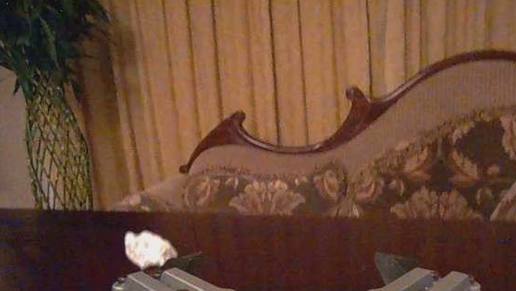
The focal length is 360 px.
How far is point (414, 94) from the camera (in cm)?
151.4
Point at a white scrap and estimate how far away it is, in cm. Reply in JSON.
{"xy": [148, 249], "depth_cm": 40.8}
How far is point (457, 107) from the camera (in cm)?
141.8
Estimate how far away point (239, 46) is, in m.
2.177
